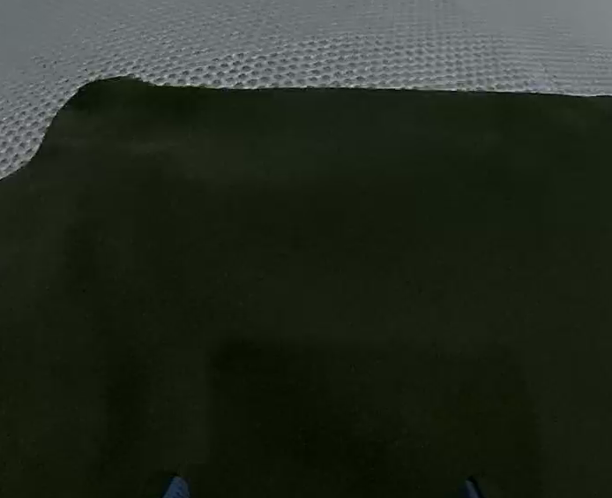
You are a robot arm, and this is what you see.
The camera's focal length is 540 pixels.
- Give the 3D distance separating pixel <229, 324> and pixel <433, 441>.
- A string stretched from pixel <229, 324> to pixel <433, 441> would measure 0.063 metres.
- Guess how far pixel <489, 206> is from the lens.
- The range from the camera to pixel <489, 206> is 0.186 metres.
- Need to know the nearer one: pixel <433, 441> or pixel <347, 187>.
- Of pixel <433, 441> and pixel <347, 187>, the shallower in depth is pixel <433, 441>.
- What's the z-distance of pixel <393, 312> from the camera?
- From where the picture was taken, pixel <393, 312> is about 0.155 metres away.
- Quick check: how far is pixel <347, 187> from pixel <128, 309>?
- Measured in 3D, the distance from pixel <347, 187> to pixel <128, 309> is 0.082 metres.
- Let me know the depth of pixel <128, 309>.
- Measured from the camera, pixel <128, 309> is 0.148 metres away.
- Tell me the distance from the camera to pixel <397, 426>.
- The estimated depth of pixel <397, 426> from the camera is 0.135 metres.
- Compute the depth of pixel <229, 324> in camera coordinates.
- The scene depth at pixel <229, 324> is 0.148 metres.
